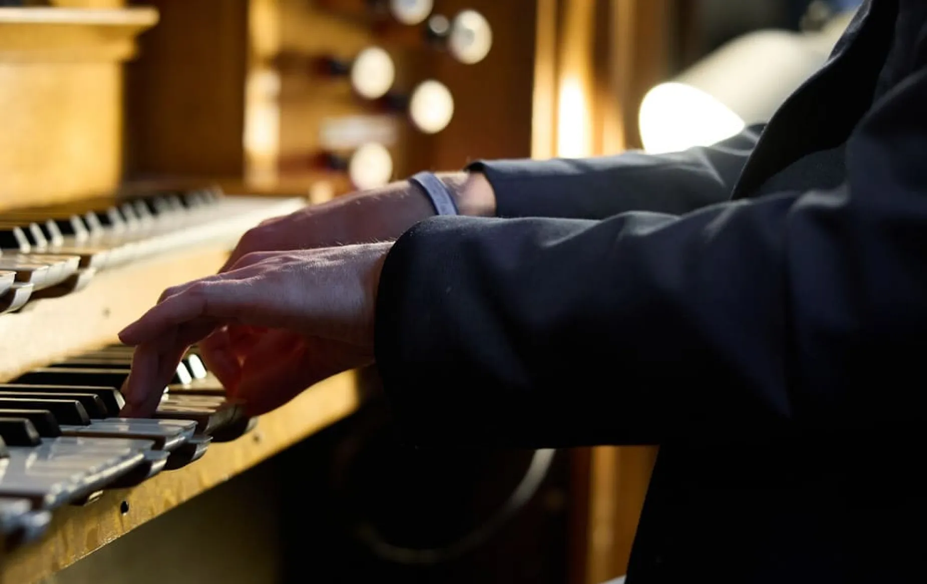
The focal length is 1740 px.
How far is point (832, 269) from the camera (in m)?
1.13
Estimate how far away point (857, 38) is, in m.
1.29
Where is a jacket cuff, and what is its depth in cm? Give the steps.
Location: (407, 339)
Edges: (401, 235), (414, 445)
Size in the image = √((414 − 401)² + (445 − 235)²) = 210 px
True size ≈ 14.5 cm
Distance = focal length × true size / size in the image = 1740 × 14.5 / 210 = 120.1 cm
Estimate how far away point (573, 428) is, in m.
1.20
